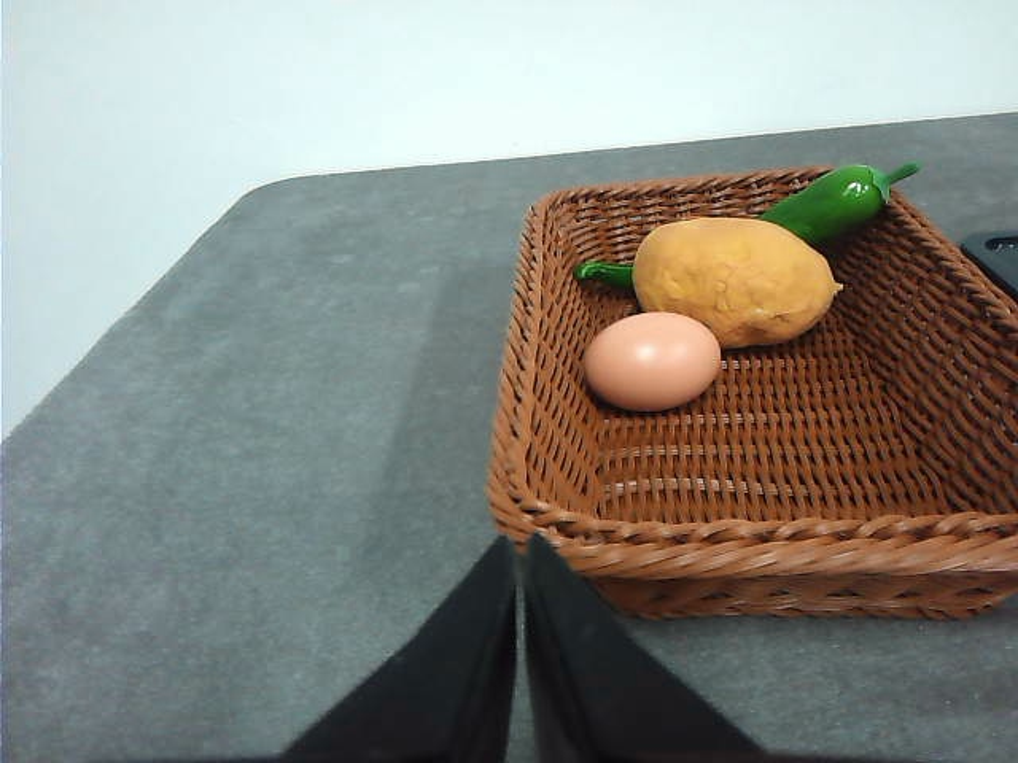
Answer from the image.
Would taping a card over the left half of the image leave the lumpy yellow-brown potato at pixel (735, 282) mostly uncovered?
Answer: yes
If the robot clears objects from left to right in the image, which does it pick first, the egg at pixel (651, 360) or the green pepper at pixel (831, 201)?
Answer: the egg
Of left or right, which half of the picture lacks the lumpy yellow-brown potato at pixel (735, 282)?
Answer: left
